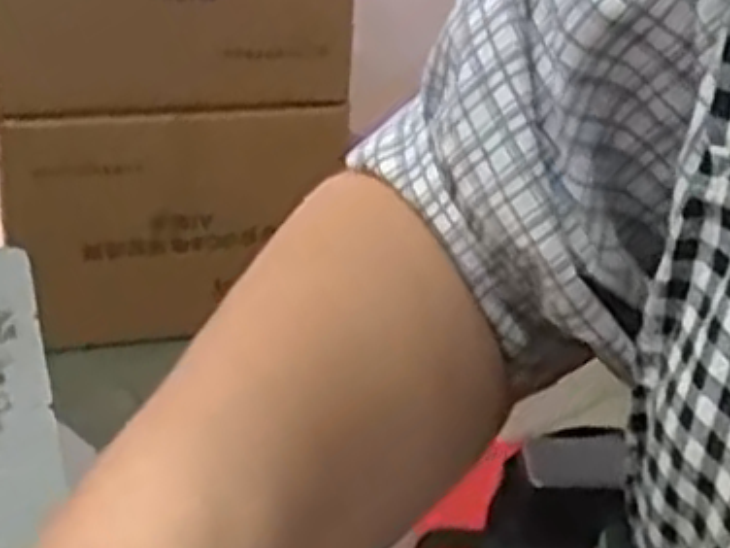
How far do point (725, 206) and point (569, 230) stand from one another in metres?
0.073

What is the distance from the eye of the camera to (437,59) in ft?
1.127

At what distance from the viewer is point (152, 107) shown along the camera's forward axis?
1.535 metres

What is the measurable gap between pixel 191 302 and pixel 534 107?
1.489m

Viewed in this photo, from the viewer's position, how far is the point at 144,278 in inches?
66.81

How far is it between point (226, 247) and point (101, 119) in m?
0.280

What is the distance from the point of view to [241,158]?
1.612 m

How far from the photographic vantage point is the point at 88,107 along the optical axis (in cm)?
149.8

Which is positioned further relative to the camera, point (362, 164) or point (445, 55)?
point (362, 164)

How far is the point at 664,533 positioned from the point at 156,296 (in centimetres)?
149.8

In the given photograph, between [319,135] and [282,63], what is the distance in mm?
148

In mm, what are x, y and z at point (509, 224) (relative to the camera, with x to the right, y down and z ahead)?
(37, -13, 316)

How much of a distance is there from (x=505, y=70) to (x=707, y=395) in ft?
0.337

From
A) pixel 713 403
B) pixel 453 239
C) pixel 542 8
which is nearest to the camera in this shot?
pixel 713 403

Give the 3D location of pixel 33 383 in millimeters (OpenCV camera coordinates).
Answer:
(-113, 37, 421)

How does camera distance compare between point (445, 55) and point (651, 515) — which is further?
point (445, 55)

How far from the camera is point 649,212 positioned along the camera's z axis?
315mm

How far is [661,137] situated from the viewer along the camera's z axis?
0.294m

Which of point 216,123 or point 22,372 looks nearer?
point 22,372

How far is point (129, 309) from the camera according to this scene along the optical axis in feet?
5.634

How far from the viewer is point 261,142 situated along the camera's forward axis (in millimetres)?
1623

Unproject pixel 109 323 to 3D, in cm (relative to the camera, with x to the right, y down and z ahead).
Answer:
(-35.6, 6.9, 171.2)

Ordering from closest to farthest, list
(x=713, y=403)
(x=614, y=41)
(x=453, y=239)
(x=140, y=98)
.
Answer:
(x=713, y=403)
(x=614, y=41)
(x=453, y=239)
(x=140, y=98)
